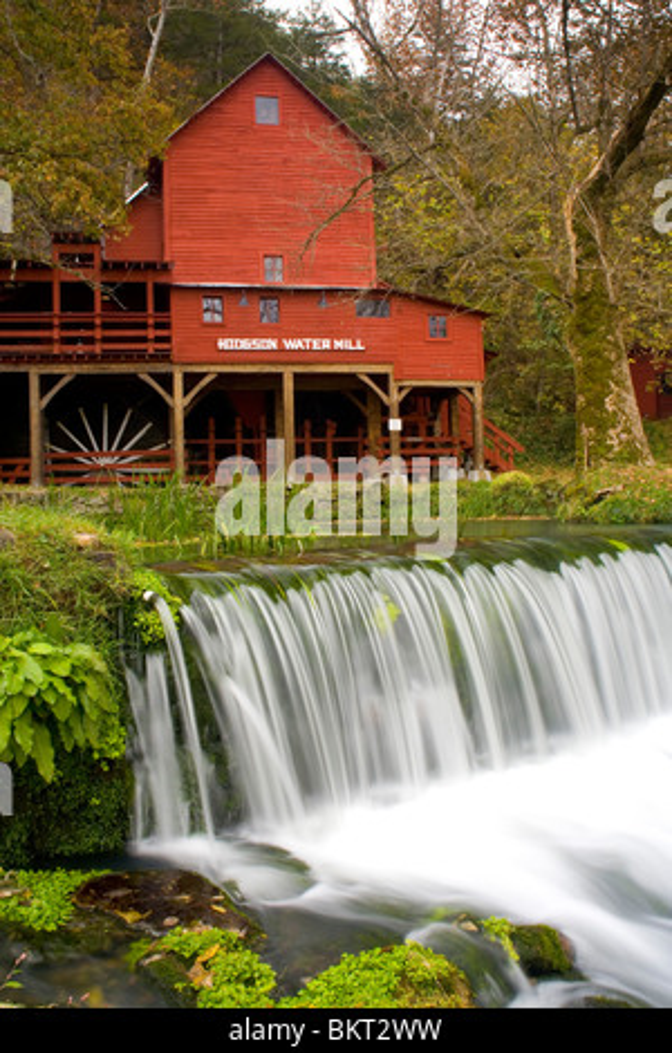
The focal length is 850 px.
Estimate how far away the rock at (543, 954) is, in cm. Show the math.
Endpoints: (515, 951), (573, 951)
Real size ≈ 28.4 cm
Size in the image = 573 − 515 = 58 px
Depth = focal length × real size / size in the image = 850 × 28.4 / 58 = 416.2 cm
